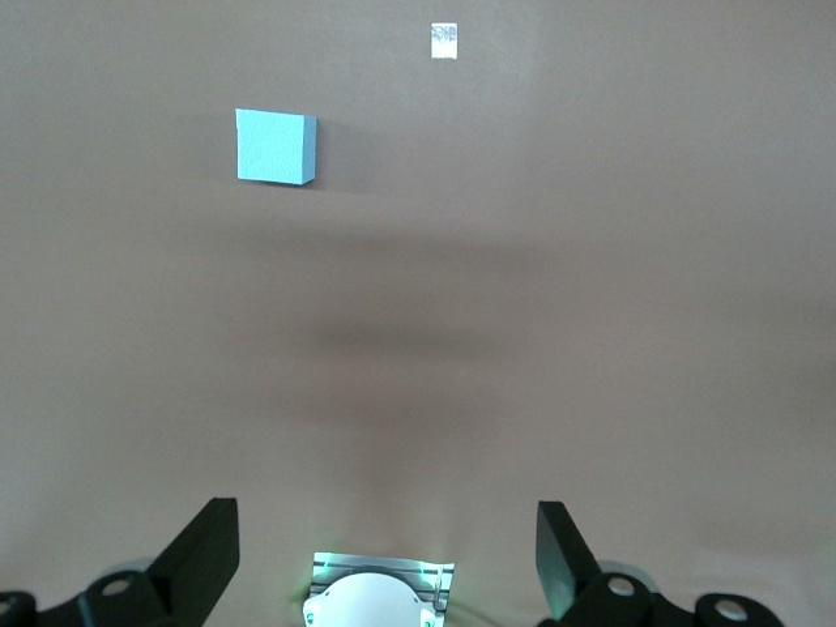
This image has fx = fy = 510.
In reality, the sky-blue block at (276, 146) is 7.2 cm wide.
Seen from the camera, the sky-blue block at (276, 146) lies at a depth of 45.4 cm.
